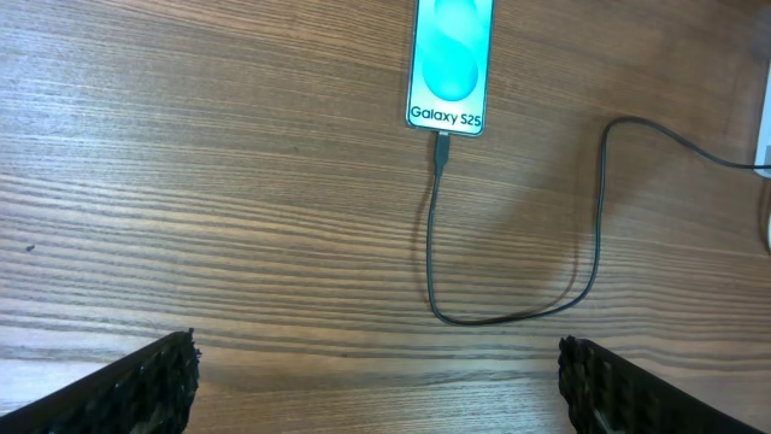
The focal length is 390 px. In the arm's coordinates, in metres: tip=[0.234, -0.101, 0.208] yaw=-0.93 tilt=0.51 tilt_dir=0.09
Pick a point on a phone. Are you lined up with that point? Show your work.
Phone: at (453, 22)
Where the gripper would land: (305, 252)
Error right in the picture: about 0.119 m
Error up in the picture: about 0.192 m
Picture right, in the arm's axes = (cos(yaw), sin(yaw)) = (cos(-0.93), sin(-0.93)) = (0.598, -0.802)
Picture up, in the arm's axes = (-sin(yaw), cos(yaw)) = (0.802, 0.598)
Move = error right * picture right + error up * picture up = 0.119 * (0.598, -0.802) + 0.192 * (0.802, 0.598) = (0.225, 0.019) m
Target = tip + move = (0.234, -0.101) + (0.225, 0.019) = (0.459, -0.082) m
Length of the move = sqrt(0.225^2 + 0.019^2) = 0.226 m
Lined up (within 0.02 m)? 0.226 >= 0.02, so no
